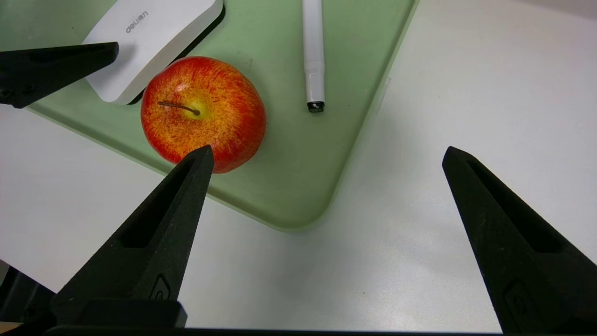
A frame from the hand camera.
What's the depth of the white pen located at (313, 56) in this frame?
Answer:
0.228 meters
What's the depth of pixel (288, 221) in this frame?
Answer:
0.238 meters
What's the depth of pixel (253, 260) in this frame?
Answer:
0.242 meters
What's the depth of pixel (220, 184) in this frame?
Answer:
0.250 meters
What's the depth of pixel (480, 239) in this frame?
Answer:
0.088 meters
